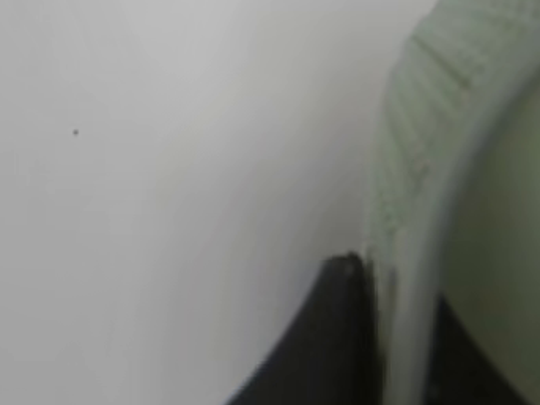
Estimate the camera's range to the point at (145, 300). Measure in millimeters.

264

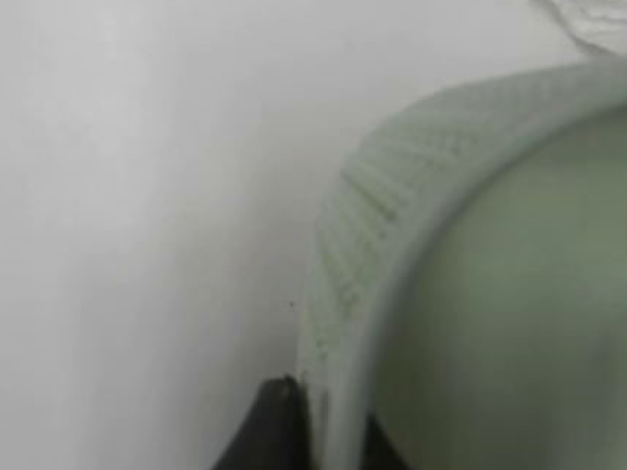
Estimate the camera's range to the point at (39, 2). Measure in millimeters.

199

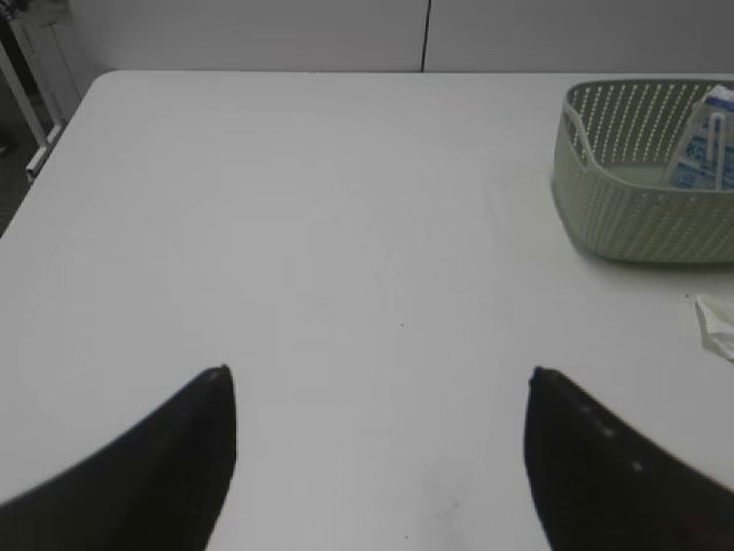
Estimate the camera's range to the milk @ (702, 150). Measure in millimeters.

460

